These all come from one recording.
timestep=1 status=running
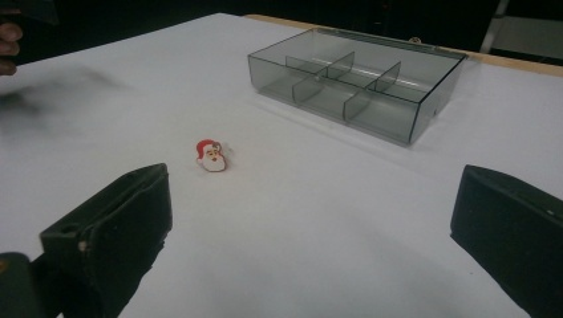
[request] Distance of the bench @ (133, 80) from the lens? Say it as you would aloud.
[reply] Three hundred eighty-three millimetres.
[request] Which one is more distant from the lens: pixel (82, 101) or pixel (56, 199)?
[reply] Pixel (82, 101).
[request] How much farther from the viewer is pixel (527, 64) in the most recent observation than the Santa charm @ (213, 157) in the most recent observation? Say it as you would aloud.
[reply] One hundred fifty-five millimetres.
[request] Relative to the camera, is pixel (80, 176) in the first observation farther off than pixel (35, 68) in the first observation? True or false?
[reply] False.
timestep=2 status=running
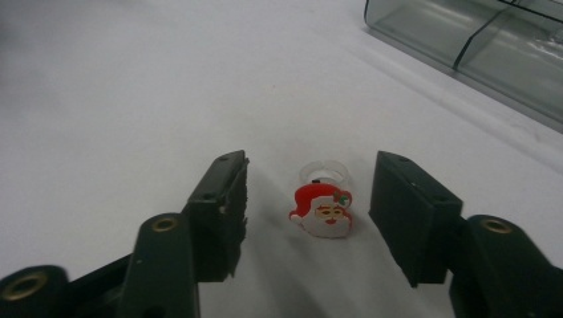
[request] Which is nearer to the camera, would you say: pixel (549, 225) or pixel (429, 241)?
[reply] Pixel (429, 241).
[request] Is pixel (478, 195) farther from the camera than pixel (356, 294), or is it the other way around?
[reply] Pixel (478, 195).
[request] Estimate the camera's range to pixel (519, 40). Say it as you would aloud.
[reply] One hundred seventy millimetres.
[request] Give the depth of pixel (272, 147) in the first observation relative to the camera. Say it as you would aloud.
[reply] Two hundred fifty-three millimetres.
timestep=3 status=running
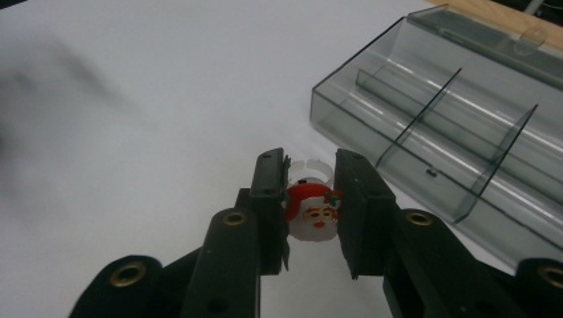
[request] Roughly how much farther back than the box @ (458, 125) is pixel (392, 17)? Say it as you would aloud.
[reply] Ninety millimetres.
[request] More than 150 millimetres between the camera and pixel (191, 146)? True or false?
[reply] True.
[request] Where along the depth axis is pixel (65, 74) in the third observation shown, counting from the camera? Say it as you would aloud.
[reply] Two hundred sixty-eight millimetres.
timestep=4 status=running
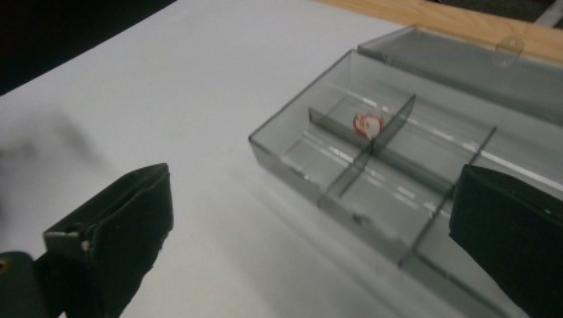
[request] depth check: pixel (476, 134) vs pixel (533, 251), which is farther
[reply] Pixel (476, 134).
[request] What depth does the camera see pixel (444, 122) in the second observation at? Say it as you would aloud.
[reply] One hundred forty-four millimetres.
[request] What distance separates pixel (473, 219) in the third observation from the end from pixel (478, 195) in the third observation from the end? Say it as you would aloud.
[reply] Sixty-nine millimetres.
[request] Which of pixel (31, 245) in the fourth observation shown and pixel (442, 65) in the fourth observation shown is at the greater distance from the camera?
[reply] Pixel (442, 65) in the fourth observation shown.
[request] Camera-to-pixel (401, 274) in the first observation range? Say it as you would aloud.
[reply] One hundred fifty-eight millimetres.
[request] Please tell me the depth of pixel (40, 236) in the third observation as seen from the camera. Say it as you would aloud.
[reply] One hundred eighty-six millimetres.
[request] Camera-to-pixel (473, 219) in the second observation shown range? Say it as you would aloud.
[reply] Sixty-five millimetres.
